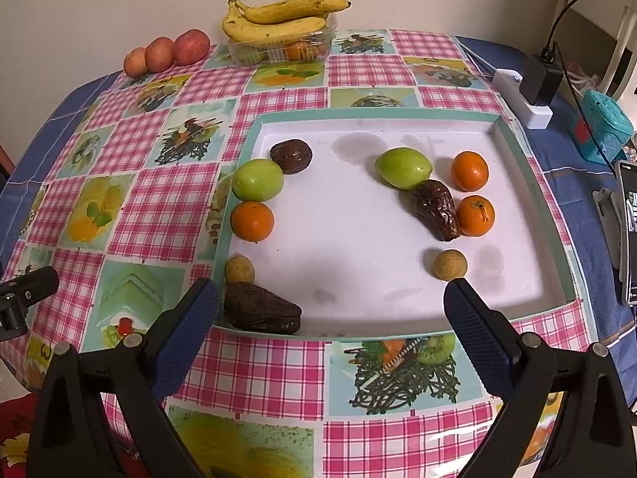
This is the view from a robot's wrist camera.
**Question:** If you swept your gaze across the photo from one side edge to the other, which edge, left or right, should you start from to reach the dark wrinkled date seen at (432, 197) as early as possible?
**Answer:** right

**Question:** The dark wrinkled date would end up on which side, right or left, if the picture were turned through 360°?
**Answer:** right

